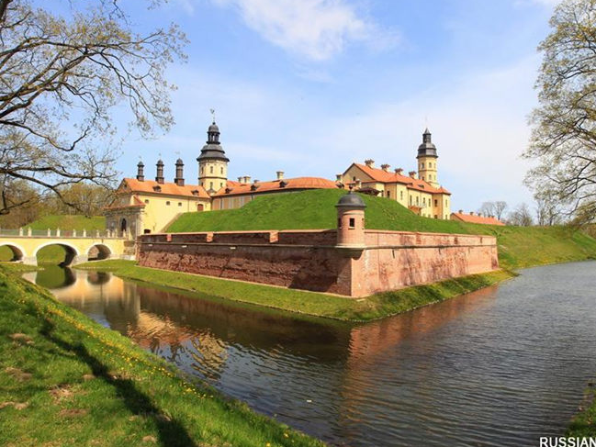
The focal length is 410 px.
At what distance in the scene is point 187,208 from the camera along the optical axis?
56.2 meters

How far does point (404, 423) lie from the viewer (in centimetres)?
858

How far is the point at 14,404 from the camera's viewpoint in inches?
223

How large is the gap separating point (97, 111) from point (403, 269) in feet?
63.4

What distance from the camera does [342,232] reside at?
20.5m

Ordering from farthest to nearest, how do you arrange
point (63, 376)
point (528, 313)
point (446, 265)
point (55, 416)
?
1. point (446, 265)
2. point (528, 313)
3. point (63, 376)
4. point (55, 416)

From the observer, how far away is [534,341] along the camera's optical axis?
14.8 metres

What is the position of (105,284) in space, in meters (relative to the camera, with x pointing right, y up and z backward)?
(-14.65, -4.70, -32.60)

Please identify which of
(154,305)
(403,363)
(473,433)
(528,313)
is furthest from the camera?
(154,305)

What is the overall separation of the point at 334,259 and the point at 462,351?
865cm

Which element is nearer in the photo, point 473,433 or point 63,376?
point 63,376

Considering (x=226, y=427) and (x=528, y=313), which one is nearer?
(x=226, y=427)

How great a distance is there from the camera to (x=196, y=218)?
1880 inches

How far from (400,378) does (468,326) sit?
7793 mm

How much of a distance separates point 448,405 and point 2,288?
1114cm

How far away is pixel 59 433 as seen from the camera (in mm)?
5080

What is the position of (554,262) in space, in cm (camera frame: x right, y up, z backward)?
(3429, -516, -5338)

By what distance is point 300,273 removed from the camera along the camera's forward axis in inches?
899

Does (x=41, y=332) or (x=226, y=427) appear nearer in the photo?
(x=226, y=427)

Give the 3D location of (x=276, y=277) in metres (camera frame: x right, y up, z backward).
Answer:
(-1.19, -3.16, -24.26)

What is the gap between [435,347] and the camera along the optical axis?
14.2m

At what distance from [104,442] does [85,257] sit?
156 feet

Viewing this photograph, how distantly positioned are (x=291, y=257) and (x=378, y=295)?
5.34m
